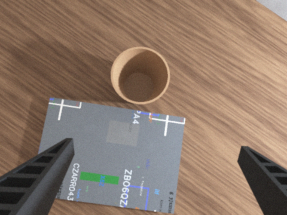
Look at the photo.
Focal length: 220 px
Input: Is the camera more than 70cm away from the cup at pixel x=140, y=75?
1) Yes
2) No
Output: 2
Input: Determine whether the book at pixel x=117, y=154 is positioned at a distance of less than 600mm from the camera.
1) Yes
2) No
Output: 1
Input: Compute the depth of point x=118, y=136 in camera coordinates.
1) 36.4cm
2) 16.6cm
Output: 1
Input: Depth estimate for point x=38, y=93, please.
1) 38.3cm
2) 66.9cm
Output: 1
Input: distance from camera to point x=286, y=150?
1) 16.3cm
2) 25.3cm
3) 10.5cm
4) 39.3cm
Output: 4
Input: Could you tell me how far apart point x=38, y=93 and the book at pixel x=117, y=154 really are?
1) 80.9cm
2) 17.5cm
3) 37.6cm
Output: 2
